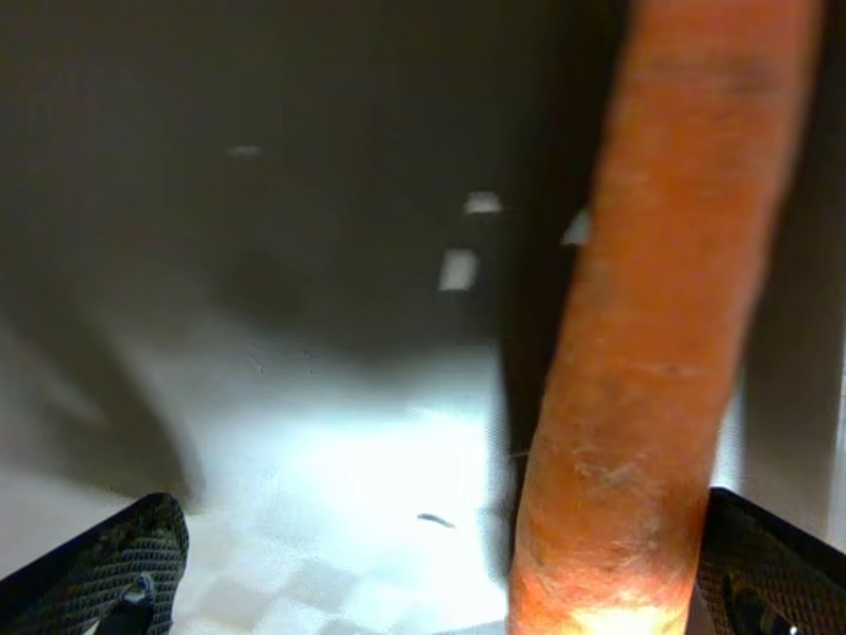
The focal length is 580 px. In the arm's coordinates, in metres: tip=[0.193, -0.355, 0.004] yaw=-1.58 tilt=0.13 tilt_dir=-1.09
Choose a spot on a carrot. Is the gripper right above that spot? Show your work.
Carrot: pixel (719, 55)
Where the gripper would land: (425, 487)
Offset right in the picture ≈ 0.033 m
Offset up in the picture ≈ 0.071 m
Picture right, in the arm's axes = (cos(yaw), sin(yaw)) = (cos(-1.58), sin(-1.58)) = (-0.009, -1.000)
Picture up, in the arm's axes = (-sin(yaw), cos(yaw)) = (1.000, -0.009)
Move = offset right × picture right + offset up × picture up = 0.033 × (-0.009, -1.000) + 0.071 × (1.000, -0.009) = (0.071, -0.034) m
Goal = tip + move = (0.193, -0.355) + (0.071, -0.034) = (0.264, -0.389) m
Length of the move = √(0.071² + (-0.034)²) = 0.079 m
Lined up (within 0.02 m)? 0.079 ≥ 0.02, so no
